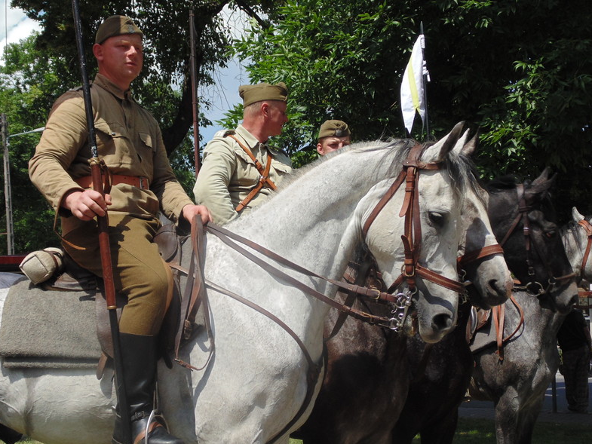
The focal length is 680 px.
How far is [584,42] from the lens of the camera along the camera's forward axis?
8156 millimetres

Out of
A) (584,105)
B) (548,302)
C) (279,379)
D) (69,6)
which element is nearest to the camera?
(279,379)

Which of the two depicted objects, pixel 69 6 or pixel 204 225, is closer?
pixel 204 225

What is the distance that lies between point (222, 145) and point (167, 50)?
1214 cm

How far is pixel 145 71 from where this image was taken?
16.1m

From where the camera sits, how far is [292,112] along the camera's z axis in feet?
32.0

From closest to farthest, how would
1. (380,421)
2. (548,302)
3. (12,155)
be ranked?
(380,421)
(548,302)
(12,155)

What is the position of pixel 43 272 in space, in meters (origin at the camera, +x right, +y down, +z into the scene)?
(-1.33, 0.27, 3.55)

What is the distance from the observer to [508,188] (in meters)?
6.35

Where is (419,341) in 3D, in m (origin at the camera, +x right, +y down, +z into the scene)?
(0.89, 0.86, 4.92)

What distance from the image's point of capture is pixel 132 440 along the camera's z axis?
10.8 ft

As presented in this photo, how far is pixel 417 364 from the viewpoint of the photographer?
4.89m

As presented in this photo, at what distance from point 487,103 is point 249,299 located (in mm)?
6443

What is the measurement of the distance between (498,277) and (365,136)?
616 cm

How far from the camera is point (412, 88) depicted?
245 inches

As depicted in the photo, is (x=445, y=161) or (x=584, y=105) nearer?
(x=445, y=161)

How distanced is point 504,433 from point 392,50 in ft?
16.9

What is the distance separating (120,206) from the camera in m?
3.66

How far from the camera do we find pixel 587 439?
1054 cm

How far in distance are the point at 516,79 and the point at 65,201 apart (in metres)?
7.45

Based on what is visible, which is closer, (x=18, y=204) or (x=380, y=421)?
(x=380, y=421)

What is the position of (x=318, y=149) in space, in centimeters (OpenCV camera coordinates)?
(21, -68, 641)

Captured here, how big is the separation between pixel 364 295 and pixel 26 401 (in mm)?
1821
